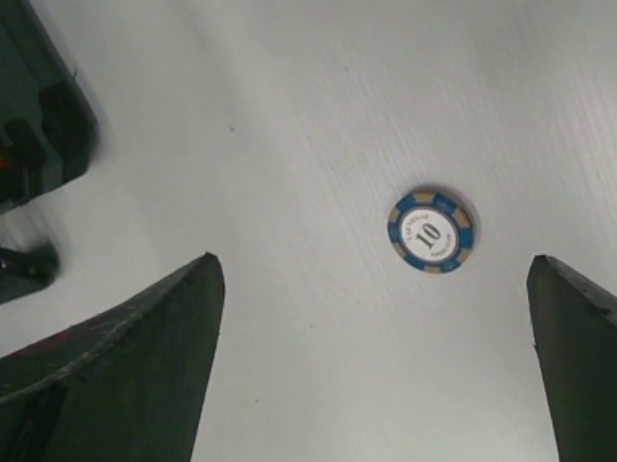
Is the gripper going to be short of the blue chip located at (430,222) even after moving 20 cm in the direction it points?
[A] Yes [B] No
[B]

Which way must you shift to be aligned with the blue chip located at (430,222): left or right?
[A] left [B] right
[B]

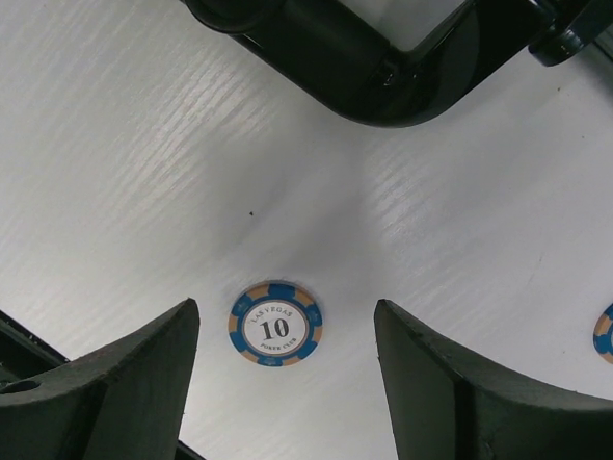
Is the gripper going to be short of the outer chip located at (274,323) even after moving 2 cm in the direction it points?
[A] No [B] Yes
[A]

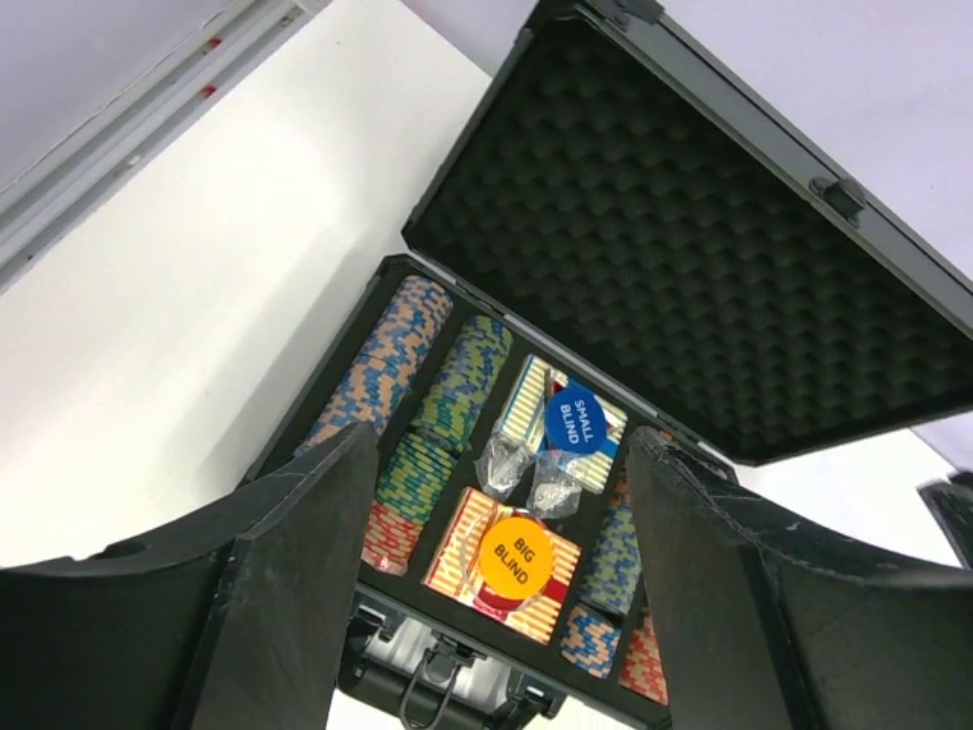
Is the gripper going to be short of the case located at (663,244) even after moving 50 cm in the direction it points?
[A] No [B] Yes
[A]

